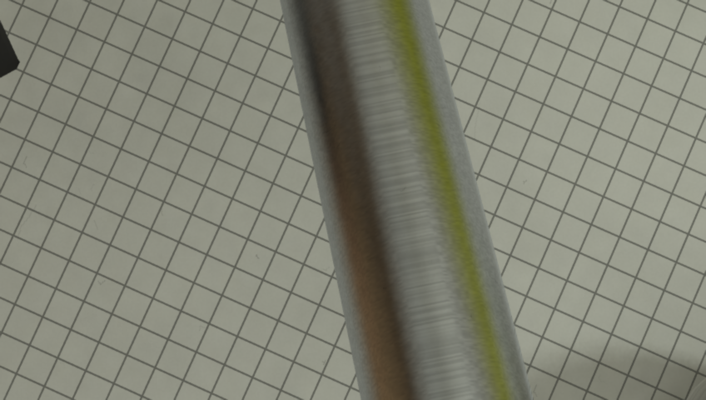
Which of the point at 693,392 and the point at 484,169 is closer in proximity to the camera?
the point at 693,392

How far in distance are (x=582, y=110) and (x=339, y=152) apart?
8.33 inches

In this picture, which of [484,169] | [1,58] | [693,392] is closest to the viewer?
[1,58]

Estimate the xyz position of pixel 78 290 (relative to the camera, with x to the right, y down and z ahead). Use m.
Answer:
(-0.098, 0.032, 0.642)

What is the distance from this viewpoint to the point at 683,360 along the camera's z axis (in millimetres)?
639

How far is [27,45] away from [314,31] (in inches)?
8.07

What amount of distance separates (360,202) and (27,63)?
243 millimetres

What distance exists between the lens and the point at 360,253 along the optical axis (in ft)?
1.45

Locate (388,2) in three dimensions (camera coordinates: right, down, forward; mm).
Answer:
(9, -52, 478)

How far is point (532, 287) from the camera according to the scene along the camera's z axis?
0.64m

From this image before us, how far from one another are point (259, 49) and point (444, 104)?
19.7 centimetres

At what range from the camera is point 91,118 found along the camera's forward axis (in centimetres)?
64.9

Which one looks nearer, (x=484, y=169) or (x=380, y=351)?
(x=380, y=351)

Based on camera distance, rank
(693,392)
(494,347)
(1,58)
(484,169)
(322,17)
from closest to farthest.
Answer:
(494,347) < (322,17) < (1,58) < (693,392) < (484,169)

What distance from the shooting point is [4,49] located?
52.7 centimetres

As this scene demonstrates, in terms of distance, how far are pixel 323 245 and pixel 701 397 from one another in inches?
5.66

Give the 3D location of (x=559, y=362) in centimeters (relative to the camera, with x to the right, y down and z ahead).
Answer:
(7.3, 5.8, 63.9)

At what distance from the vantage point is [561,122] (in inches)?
25.54

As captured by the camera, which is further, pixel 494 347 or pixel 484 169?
pixel 484 169

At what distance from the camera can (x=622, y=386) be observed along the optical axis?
638 millimetres

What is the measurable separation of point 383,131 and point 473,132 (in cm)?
19.8

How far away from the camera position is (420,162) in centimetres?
44.8

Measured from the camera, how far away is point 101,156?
64.8 centimetres
